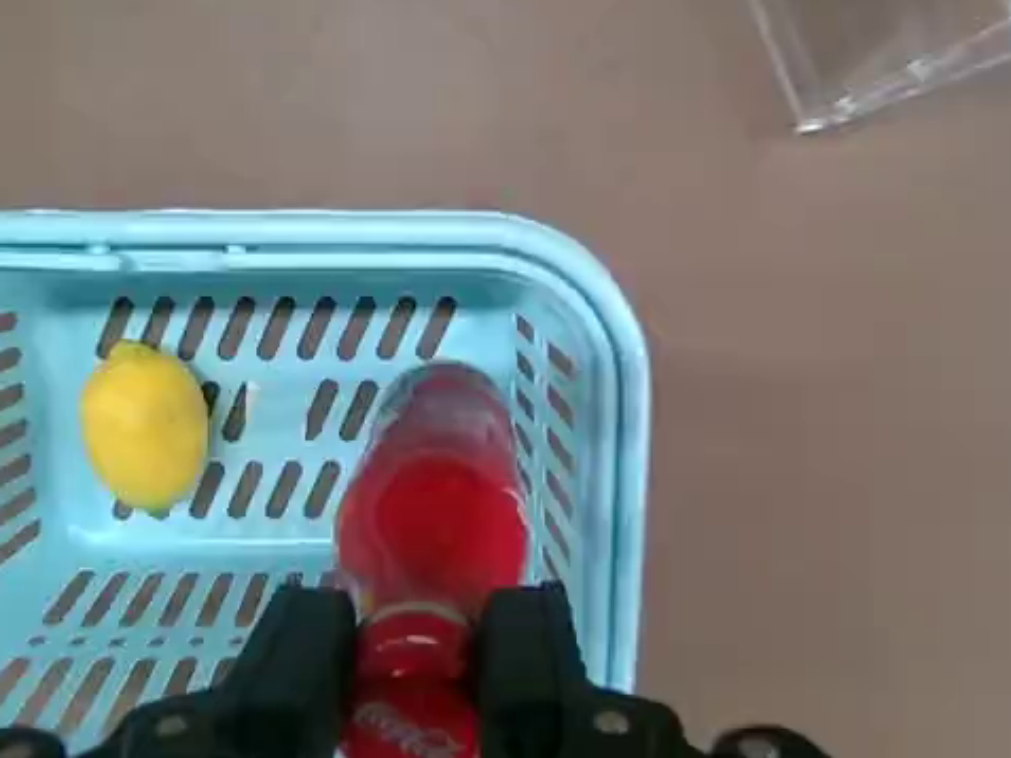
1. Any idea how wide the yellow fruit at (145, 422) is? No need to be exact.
6 cm.
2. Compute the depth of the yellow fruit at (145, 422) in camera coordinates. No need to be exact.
40 cm.
